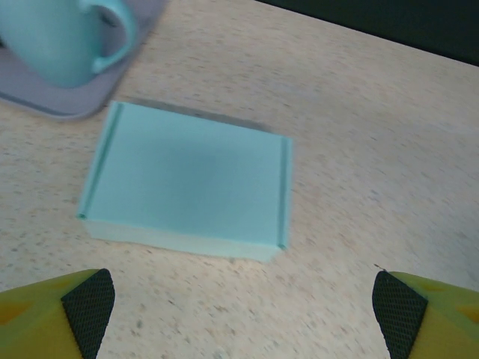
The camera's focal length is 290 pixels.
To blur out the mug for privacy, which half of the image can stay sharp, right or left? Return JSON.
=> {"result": "right"}
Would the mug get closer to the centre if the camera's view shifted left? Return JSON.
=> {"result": "yes"}
